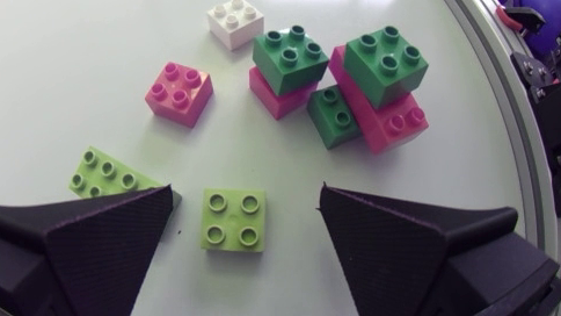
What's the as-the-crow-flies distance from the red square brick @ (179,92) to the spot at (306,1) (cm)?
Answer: approximately 14.7 cm
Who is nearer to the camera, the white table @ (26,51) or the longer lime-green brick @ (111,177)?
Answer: the longer lime-green brick
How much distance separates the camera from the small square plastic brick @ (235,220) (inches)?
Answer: approximately 4.8 in
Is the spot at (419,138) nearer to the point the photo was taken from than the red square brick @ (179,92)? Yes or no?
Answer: no
